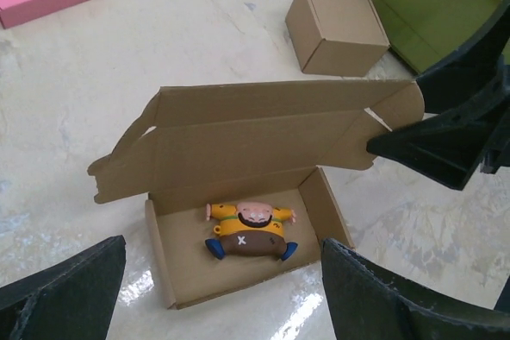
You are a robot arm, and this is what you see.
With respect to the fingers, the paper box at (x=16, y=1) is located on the left.
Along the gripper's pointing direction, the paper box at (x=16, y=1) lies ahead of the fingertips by 31.0cm.
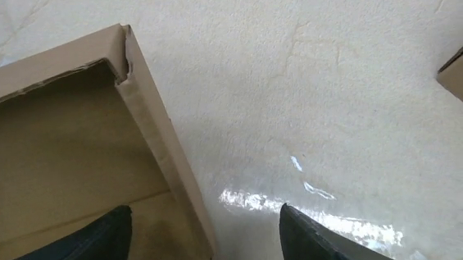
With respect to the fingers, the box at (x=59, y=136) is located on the left.
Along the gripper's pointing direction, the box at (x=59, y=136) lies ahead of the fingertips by 1.9cm.
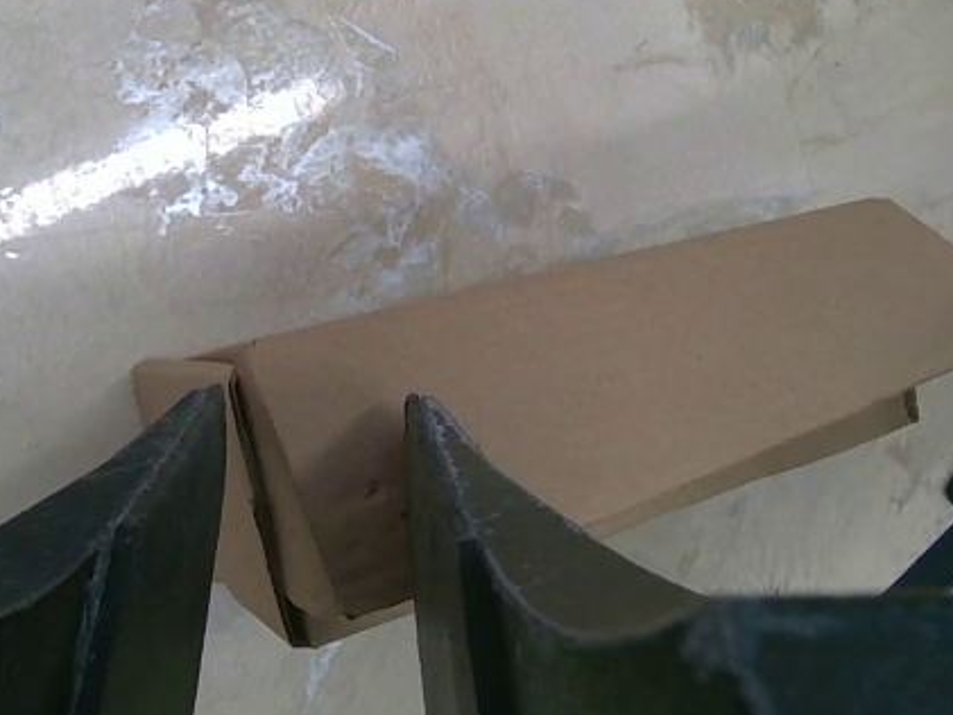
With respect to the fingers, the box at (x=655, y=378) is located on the right.
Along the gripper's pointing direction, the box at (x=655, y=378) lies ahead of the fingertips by 2.0cm.
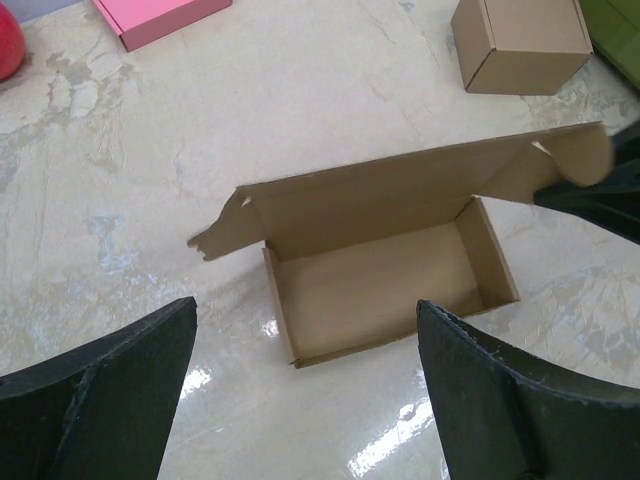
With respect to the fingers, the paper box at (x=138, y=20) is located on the left.
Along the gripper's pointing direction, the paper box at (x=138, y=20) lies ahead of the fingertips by 34.5cm.
